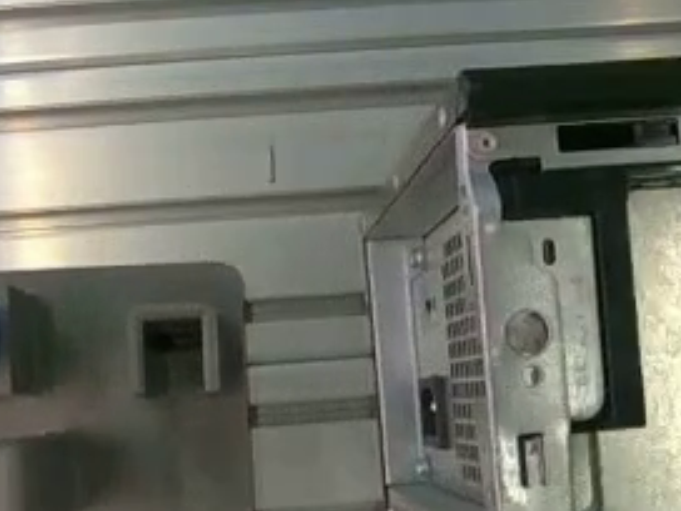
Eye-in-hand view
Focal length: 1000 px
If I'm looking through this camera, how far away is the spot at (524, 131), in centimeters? Estimated at 22.1 centimeters.
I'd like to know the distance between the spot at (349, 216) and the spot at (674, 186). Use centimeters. Somewhere around 17.2 centimeters.
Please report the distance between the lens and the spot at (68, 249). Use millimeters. Estimated at 374 millimeters.
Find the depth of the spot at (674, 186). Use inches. Around 9.0 inches.
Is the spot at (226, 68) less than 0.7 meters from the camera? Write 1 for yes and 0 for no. 1
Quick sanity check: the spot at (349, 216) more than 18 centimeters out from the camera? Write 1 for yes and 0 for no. 1
